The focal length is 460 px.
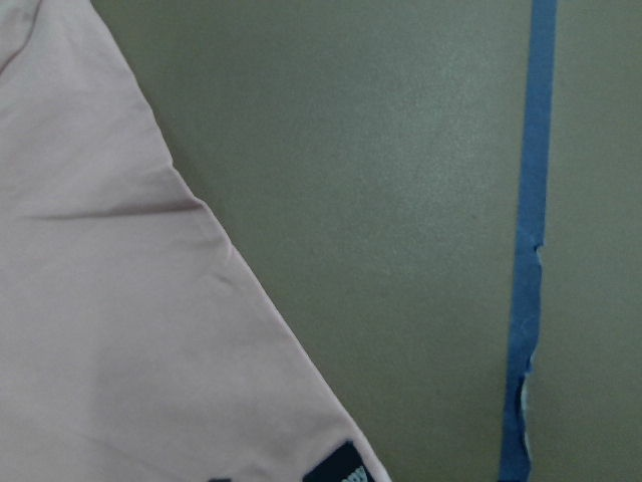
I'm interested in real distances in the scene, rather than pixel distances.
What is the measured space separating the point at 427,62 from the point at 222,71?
0.270 ft

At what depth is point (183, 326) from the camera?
160 millimetres

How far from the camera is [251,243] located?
0.549 ft

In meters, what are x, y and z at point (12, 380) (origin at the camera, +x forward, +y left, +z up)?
(0.156, 0.105, -0.048)

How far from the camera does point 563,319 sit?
159mm

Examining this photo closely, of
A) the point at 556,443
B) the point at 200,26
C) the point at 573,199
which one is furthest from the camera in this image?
the point at 200,26

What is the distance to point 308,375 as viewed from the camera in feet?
0.511

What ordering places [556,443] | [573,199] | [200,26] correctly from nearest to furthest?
[556,443]
[573,199]
[200,26]

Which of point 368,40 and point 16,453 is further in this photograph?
point 368,40

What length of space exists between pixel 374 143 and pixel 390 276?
5.2cm

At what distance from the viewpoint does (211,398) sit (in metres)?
0.154

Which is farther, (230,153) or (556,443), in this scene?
(230,153)

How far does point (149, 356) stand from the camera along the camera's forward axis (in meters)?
0.158

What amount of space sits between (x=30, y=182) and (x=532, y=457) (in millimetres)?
201

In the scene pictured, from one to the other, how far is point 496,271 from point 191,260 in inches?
4.27

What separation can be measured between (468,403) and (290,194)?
0.095 m

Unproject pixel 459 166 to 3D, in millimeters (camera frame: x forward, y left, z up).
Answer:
(174, -52, 27)

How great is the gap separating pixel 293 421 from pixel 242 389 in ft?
0.065

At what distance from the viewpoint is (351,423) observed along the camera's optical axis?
0.152 metres

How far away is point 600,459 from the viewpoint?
5.83 inches

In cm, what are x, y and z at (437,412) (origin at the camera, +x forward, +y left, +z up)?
(15.2, -3.8, -5.7)

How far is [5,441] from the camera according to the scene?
0.151m
